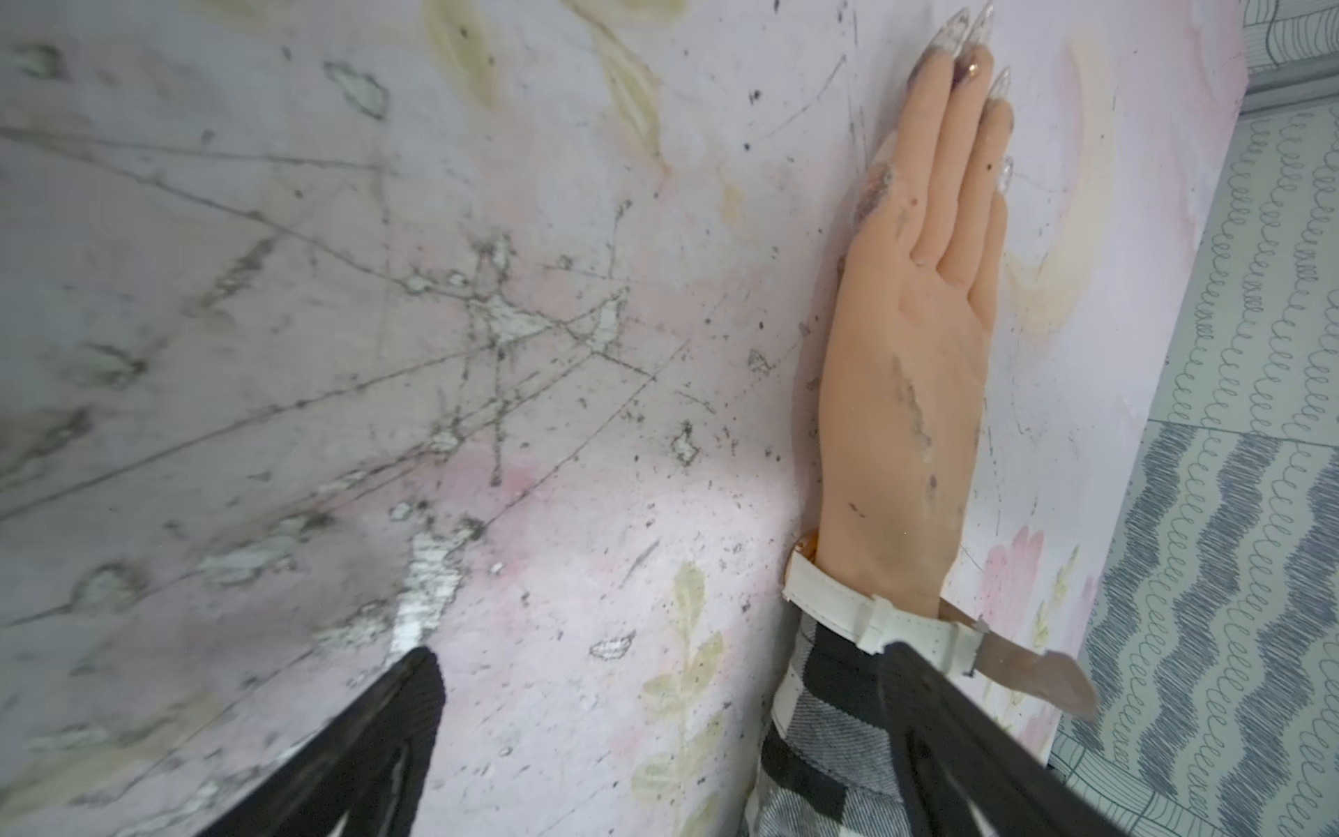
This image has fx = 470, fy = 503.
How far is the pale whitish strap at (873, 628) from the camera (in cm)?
13.9
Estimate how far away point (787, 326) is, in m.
0.163
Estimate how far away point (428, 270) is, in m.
0.101
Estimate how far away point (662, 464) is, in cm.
14.4
